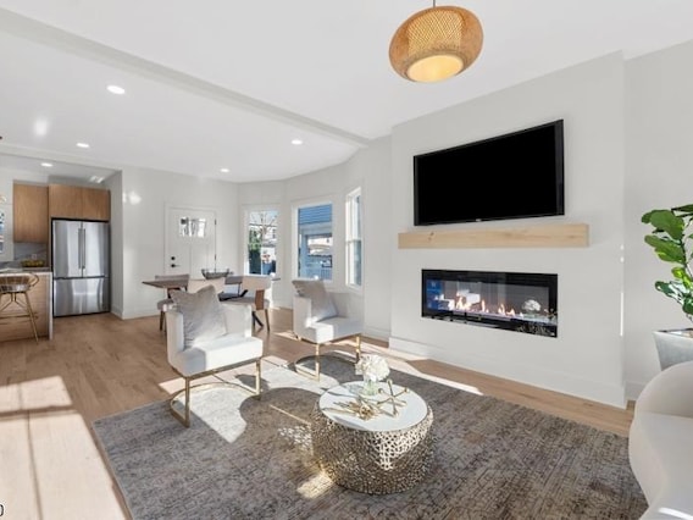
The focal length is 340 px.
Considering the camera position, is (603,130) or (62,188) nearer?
(603,130)

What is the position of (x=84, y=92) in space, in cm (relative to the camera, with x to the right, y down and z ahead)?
(-246, -157, 307)

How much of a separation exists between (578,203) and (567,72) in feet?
3.60

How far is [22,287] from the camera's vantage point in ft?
13.1

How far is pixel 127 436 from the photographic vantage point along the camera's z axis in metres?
2.13

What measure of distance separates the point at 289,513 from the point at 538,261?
277 centimetres

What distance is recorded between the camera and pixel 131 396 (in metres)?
2.73

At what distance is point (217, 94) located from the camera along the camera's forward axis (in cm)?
316

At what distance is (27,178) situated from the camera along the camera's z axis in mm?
6013

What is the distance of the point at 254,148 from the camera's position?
4.92 m

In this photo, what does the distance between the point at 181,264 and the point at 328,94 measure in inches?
184

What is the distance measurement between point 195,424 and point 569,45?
3879 mm

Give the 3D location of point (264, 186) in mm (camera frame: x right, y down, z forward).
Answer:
(-1768, -1566, 7139)

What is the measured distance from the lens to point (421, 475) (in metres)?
1.76

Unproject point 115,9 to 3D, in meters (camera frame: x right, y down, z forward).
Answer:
(-1.48, -1.60, 2.10)

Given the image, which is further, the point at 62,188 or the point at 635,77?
the point at 62,188

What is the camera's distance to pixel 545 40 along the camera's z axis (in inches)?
102

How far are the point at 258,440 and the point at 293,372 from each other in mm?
1215

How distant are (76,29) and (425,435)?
342 cm

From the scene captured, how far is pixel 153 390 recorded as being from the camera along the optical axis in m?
2.87

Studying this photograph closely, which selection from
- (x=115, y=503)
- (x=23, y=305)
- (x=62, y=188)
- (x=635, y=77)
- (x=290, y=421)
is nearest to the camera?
(x=115, y=503)

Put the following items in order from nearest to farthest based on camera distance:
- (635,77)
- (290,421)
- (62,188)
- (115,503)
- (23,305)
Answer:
(115,503)
(290,421)
(635,77)
(23,305)
(62,188)

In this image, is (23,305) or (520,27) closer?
(520,27)
